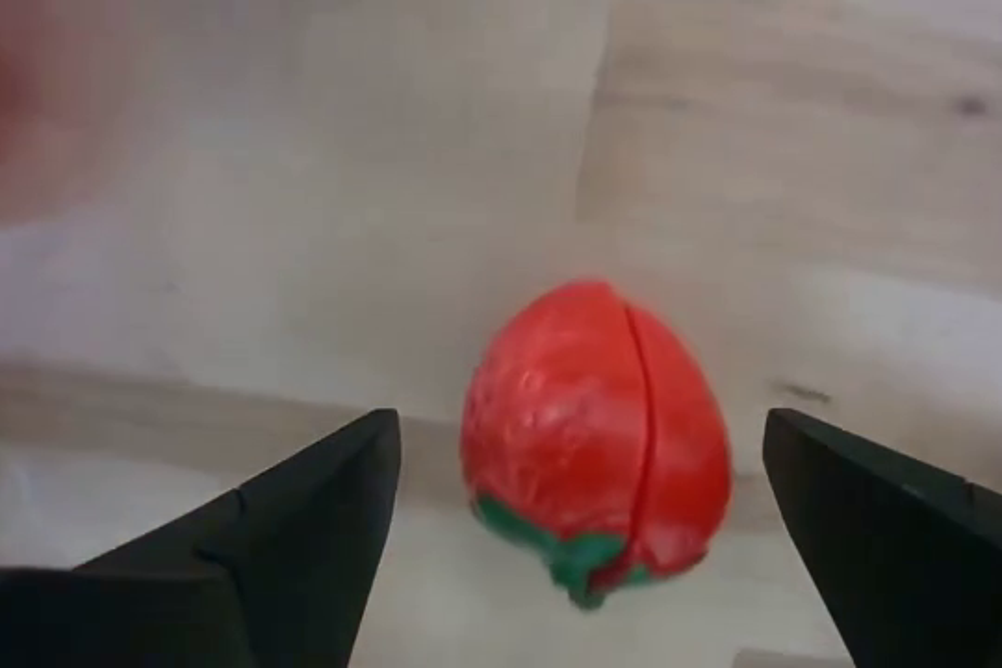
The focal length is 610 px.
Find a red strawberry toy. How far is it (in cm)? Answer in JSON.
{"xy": [598, 446], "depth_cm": 8.4}
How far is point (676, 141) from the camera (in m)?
0.109
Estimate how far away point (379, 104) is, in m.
0.107
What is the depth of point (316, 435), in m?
0.122
